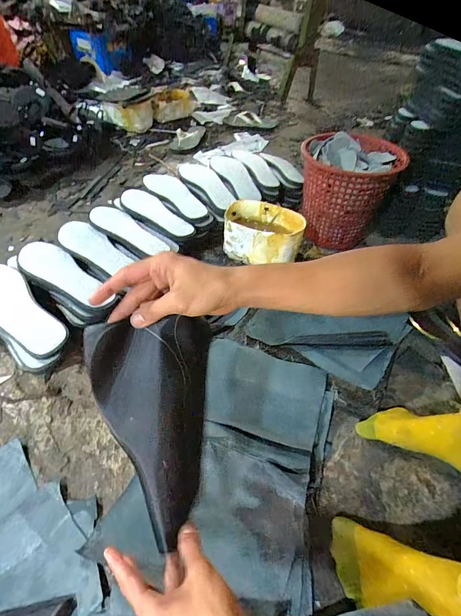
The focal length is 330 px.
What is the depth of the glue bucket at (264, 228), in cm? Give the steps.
Edges: (223, 232), (304, 232)
Actual size ~ 21.2 cm
Size in the image = 304 - 223 = 81 px
Distance = focal length * actual size / size in the image = 330 * 21.2 / 81 = 86.4 cm
